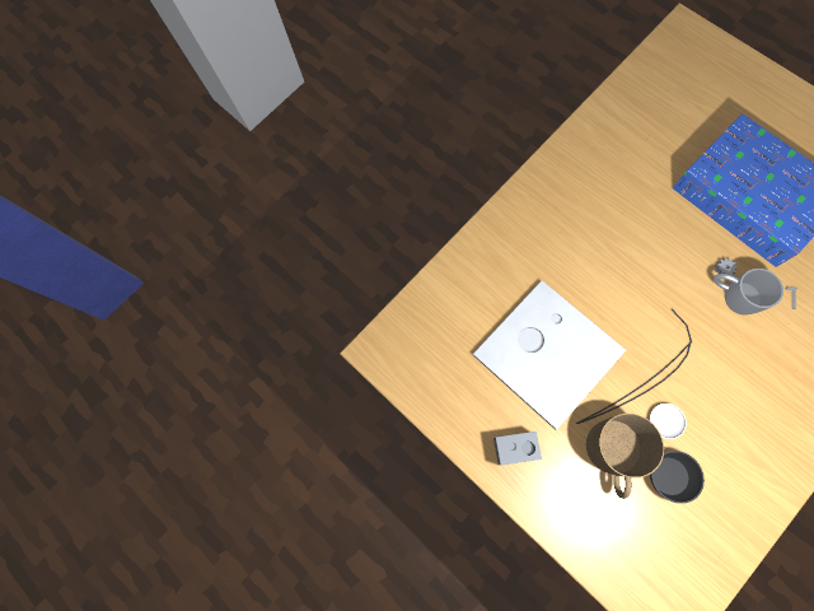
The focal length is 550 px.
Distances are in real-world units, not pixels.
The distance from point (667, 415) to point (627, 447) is 9.2 cm.
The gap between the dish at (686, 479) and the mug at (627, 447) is 1.2 cm.
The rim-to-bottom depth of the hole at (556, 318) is 0.6 cm.
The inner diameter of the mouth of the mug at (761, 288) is 6.6 cm.
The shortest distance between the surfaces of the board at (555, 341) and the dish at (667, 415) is 9.7 cm.
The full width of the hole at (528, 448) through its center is 2.3 cm.
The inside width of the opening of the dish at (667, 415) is 5.8 cm.
